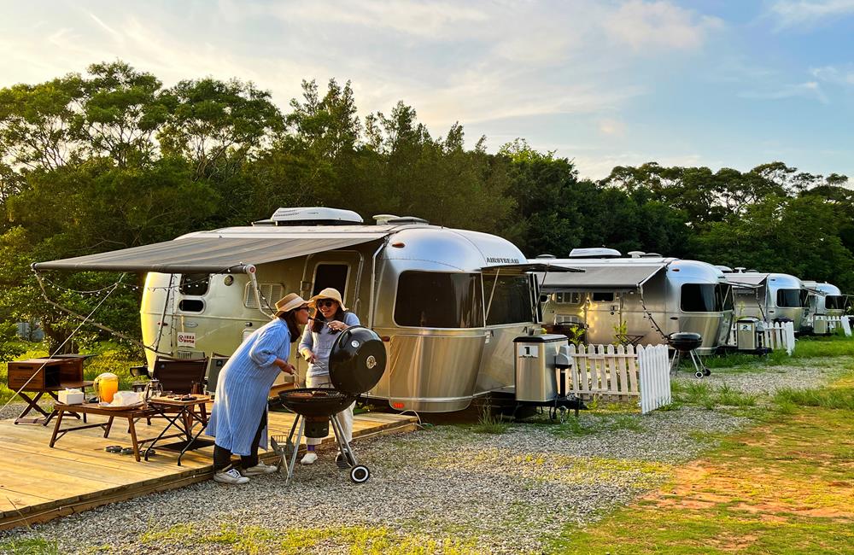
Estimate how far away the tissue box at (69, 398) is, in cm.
825.0
